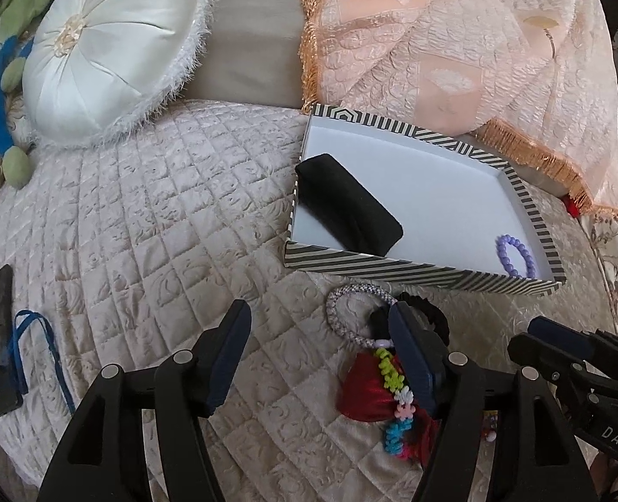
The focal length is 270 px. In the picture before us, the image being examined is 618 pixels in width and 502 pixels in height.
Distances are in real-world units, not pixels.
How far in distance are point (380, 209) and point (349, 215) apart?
0.030 metres

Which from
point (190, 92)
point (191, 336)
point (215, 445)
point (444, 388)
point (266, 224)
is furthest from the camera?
point (190, 92)

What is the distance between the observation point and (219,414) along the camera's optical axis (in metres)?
0.142

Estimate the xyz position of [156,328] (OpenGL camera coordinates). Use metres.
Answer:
(-0.114, -0.059, -0.171)

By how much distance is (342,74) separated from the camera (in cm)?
30.3

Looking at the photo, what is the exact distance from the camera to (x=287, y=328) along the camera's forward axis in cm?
18.6

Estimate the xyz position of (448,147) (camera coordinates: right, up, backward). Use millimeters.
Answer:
(206, 152, -332)

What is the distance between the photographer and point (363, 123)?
0.324 m

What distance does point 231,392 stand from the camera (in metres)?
0.153

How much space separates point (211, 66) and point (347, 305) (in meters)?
0.438

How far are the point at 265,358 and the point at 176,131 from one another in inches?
12.26

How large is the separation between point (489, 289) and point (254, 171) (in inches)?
10.87

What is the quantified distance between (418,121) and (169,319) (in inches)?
15.63

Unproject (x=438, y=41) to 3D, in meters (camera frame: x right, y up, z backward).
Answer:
(0.186, 0.304, -0.261)

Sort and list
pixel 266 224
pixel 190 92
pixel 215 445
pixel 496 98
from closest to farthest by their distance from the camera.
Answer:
pixel 215 445, pixel 266 224, pixel 496 98, pixel 190 92

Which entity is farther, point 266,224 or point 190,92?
point 190,92

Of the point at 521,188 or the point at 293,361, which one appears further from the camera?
the point at 521,188

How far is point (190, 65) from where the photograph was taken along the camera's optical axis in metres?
0.257

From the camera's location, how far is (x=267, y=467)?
12.5 centimetres

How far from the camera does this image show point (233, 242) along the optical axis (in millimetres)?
222

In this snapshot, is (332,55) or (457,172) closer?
(332,55)

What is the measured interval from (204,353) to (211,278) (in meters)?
0.127

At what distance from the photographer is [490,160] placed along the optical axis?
33.4cm
